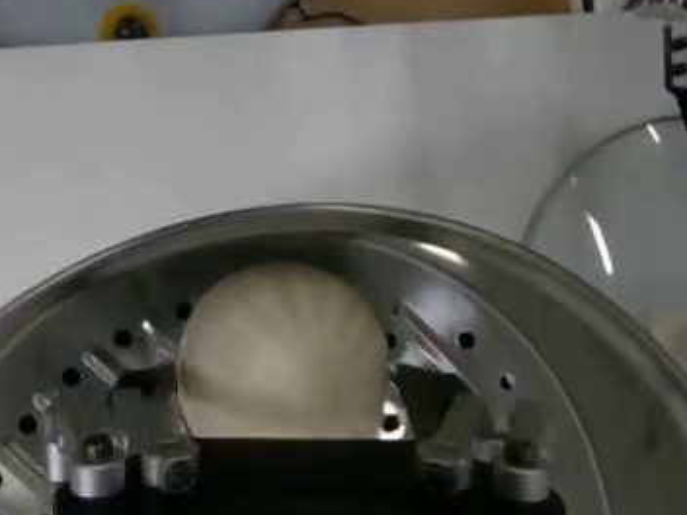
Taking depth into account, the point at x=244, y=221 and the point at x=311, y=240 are 2.2 inches apart.
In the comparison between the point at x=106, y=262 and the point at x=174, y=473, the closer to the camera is the point at x=174, y=473.
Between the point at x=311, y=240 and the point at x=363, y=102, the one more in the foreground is the point at x=311, y=240.
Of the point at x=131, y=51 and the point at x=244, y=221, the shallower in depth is the point at x=244, y=221.
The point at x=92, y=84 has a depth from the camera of 14.2 inches.
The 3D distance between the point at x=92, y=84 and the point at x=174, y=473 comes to 11.4 inches.
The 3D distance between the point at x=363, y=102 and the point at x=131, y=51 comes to 5.8 inches.
